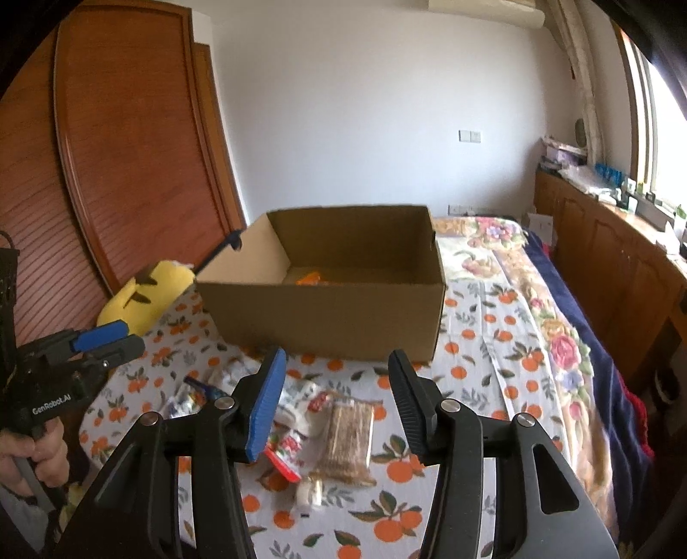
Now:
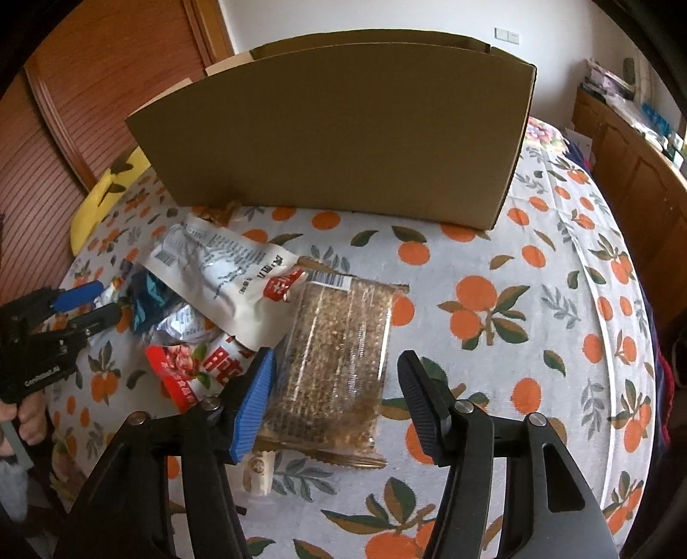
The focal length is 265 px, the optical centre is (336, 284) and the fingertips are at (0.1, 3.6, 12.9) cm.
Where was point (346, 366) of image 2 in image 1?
[354, 438]
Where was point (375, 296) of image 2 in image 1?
[365, 408]
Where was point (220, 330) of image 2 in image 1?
[288, 427]
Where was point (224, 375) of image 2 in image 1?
[292, 449]
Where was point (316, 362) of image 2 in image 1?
[341, 437]
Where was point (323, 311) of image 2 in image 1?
[342, 416]
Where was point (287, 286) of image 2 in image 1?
[319, 404]
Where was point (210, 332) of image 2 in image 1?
[280, 429]
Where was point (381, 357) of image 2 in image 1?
[369, 435]
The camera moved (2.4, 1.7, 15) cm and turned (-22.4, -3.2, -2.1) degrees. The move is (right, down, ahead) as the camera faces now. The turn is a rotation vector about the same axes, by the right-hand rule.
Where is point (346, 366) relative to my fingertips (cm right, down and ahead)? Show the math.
Match in image 1: (354, 438)
Lens distortion: too large to triangulate
Depth ≈ 10.8 cm
Right of the camera = (x - centre x) · depth / focal length = (346 - 336) · 10.8 / 265 = 0.4 cm
Down from the camera = (y - centre y) · depth / focal length = (366 - 284) · 10.8 / 265 = 3.3 cm
Offset = (right, down, depth) - fingertips = (0.4, 3.3, 10.8) - (0.1, 3.6, 12.9) = (0.3, -0.3, -2.1) cm
If I closed now, would that point be between the fingertips? yes
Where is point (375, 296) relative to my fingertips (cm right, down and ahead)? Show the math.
Match in image 1: (365, 408)
Lens distortion: small
Corrected for the turn = (365, 408) rotated by (22.4, 3.2, 2.1) degrees = (374, 298)
Parallax in y = 298 - 296 = 2 px, too small to triangulate
Depth ≈ 12.7 cm
Right of the camera = (x - centre x) · depth / focal length = (375 - 336) · 12.7 / 265 = 1.9 cm
Down from the camera = (y - centre y) · depth / focal length = (296 - 284) · 12.7 / 265 = 0.6 cm
Offset = (right, down, depth) - fingertips = (1.9, 0.6, 12.7) - (0.1, 3.6, 12.9) = (1.8, -3.0, -0.2) cm
If I closed now, would that point be between the fingertips? no
